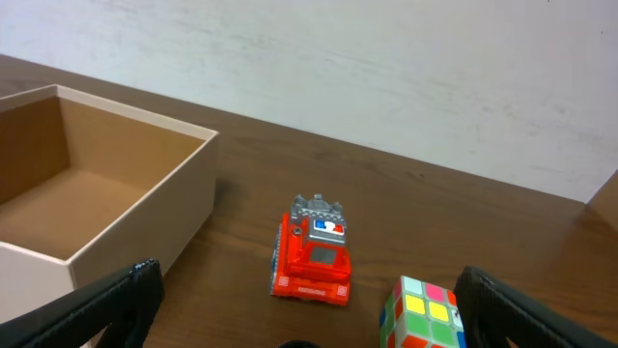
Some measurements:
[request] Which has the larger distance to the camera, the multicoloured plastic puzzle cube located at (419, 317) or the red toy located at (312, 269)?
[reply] The red toy.
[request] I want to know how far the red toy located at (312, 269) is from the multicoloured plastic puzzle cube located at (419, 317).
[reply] 0.090 meters.
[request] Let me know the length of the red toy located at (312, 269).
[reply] 0.103 meters.
